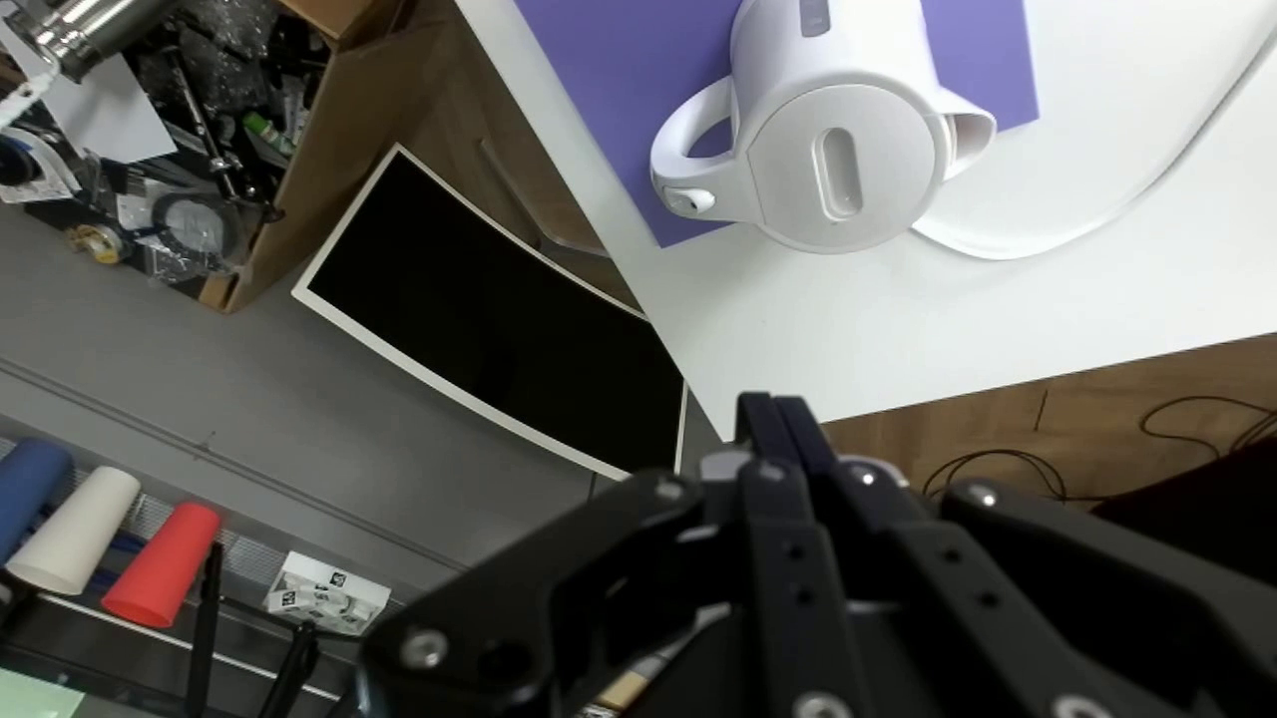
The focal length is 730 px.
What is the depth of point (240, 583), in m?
1.173
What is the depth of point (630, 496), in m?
0.117
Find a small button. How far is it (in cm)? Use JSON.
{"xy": [691, 202], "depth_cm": 44.3}
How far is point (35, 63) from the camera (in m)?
0.798
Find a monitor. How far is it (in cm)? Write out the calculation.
Location: (490, 310)
Endpoints: (342, 219), (676, 448)
Size in pixels = sqrt((676 - 342)^2 + (448 - 219)^2) = 405 px
Real size ≈ 72.0 cm
Depth = focal length * real size / size in pixels = 730 * 72.0 / 405 = 129.8 cm
